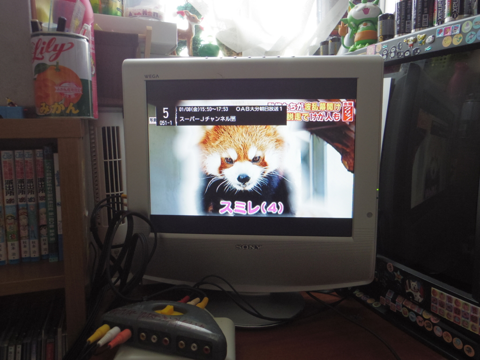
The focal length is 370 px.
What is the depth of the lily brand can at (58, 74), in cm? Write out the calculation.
Edges: (59, 32), (64, 116)
True size ≈ 12.2 cm
Size in the image = sqrt((64 - 59)^2 + (116 - 32)^2) = 84 px
Depth = focal length * true size / size in the image = 370 * 12.2 / 84 = 53.7 cm
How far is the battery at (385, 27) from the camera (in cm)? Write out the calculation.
Edges: (385, 13), (385, 40)
True size ≈ 4.6 cm
Size in the image = 40 - 13 = 27 px
Depth = focal length * true size / size in the image = 370 * 4.6 / 27 = 63.0 cm
